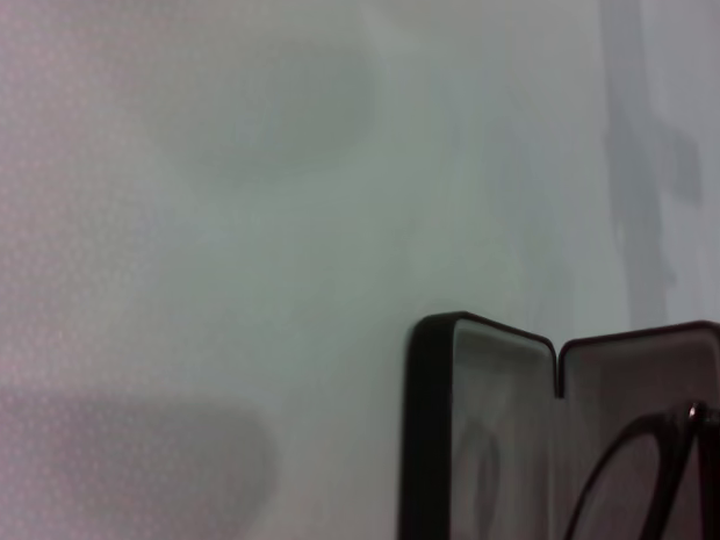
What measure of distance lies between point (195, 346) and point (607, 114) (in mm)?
268

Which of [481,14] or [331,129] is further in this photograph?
[481,14]

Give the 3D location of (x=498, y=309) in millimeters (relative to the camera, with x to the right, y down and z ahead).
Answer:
(49, 14, 249)

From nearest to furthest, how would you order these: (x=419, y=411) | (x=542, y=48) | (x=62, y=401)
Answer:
(x=62, y=401), (x=419, y=411), (x=542, y=48)

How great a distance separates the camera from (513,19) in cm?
28.1

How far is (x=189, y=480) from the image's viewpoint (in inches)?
5.83

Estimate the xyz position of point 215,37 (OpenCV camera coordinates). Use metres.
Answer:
(-0.034, -0.054, 0.165)

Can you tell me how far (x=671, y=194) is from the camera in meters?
0.410

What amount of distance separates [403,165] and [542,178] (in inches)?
3.69

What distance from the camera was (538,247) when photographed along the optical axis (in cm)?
27.7

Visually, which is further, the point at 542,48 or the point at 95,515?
the point at 542,48

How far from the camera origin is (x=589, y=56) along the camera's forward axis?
13.31 inches

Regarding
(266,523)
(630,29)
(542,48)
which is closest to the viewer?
(266,523)

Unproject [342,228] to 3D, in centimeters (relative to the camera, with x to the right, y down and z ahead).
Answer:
(-0.5, -1.1, 19.2)

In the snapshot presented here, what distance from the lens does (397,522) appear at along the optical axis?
196mm

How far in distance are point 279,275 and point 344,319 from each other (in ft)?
0.082

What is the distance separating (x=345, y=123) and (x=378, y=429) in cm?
8.5

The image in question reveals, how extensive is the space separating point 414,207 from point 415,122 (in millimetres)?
27

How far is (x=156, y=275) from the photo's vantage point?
0.147m

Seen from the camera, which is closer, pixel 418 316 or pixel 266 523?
pixel 266 523

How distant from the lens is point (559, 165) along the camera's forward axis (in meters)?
0.299

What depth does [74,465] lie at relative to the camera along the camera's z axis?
13.1cm

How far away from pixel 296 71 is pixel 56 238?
80 millimetres
